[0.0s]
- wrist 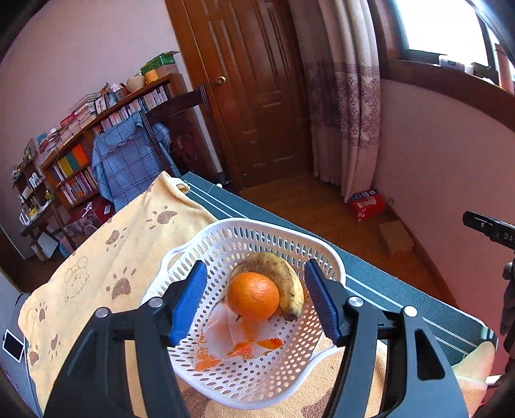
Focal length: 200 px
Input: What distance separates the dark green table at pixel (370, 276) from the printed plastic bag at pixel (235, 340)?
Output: 174 millimeters.
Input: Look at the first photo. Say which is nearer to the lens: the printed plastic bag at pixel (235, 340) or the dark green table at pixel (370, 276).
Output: The printed plastic bag.
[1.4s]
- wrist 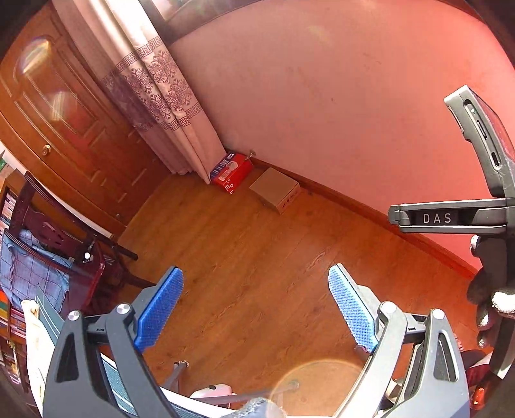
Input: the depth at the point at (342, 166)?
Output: 670 millimeters.
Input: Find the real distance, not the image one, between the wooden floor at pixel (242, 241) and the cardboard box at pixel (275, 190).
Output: 293 millimeters.
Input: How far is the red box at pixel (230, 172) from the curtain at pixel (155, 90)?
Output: 605 millimeters.
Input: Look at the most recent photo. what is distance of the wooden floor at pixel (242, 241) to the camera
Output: 937 millimeters.
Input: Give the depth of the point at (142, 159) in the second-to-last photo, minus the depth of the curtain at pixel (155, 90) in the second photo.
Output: 399 millimeters.
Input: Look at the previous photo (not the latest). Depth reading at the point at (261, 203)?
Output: 1489 millimeters.
